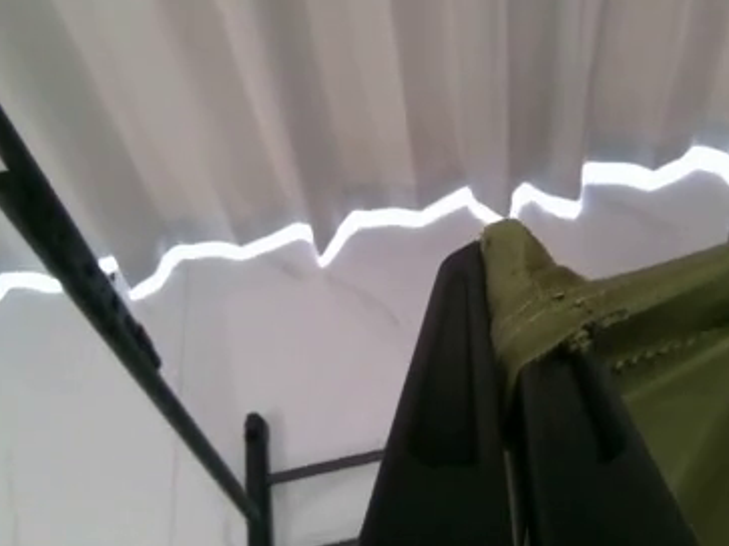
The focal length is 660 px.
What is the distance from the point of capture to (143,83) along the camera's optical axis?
4.119 ft

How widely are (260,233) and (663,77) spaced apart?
3.133 ft

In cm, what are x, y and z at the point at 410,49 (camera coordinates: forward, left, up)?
(125.5, -9.2, 43.1)

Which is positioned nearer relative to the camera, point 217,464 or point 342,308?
point 217,464

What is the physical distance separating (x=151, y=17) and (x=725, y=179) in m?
1.29

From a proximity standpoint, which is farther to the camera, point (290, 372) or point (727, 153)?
point (727, 153)

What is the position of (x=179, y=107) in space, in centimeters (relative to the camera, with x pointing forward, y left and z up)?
(129.4, 34.8, 31.8)

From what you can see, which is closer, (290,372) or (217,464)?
(217,464)

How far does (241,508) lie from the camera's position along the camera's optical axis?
1.01 meters

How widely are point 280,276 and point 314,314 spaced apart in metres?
0.14

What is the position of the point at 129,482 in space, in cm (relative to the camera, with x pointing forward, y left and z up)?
(118.4, 40.5, -36.7)

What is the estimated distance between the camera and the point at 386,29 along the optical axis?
3.991 ft

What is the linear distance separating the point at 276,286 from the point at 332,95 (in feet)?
1.40

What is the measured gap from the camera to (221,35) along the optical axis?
120.4 centimetres

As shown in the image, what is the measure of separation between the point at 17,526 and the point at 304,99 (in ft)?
2.99

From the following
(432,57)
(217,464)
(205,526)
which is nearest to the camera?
(217,464)

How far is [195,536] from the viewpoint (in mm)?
1098

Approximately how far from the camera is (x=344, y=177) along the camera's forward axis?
1.46m

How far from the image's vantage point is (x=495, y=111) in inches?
52.04

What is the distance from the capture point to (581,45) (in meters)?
1.23

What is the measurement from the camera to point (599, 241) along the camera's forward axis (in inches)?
55.61

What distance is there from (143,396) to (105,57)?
2.068 feet

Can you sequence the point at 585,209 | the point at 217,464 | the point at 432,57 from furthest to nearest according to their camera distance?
1. the point at 585,209
2. the point at 432,57
3. the point at 217,464
